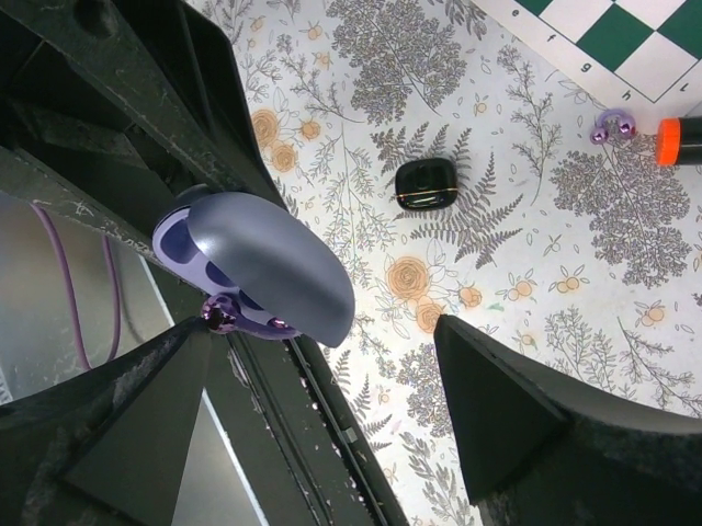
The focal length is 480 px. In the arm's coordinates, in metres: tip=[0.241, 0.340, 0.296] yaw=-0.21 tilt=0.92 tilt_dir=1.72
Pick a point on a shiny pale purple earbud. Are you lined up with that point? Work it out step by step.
Shiny pale purple earbud: pixel (625, 121)
Going straight down, the gripper lands at: (322, 326)
Gap right in the picture ≈ 0.116 m
Gap up in the picture ≈ 0.120 m
Picture right, in the arm's axes = (cos(yaw), sin(yaw)) = (cos(-0.21), sin(-0.21)) = (0.978, -0.208)
Picture up, in the arm's axes = (-sin(yaw), cos(yaw)) = (0.208, 0.978)
Move = gap right · picture right + gap up · picture up = 0.116 · (0.978, -0.208) + 0.120 · (0.208, 0.978) = (0.138, 0.093) m
Target = tip + move = (0.241, 0.340) + (0.138, 0.093) = (0.379, 0.433) m
Distance to move = √(0.138² + 0.093²) = 0.166 m
Lined up (within 0.02 m)? 0.166 ≥ 0.02, so no
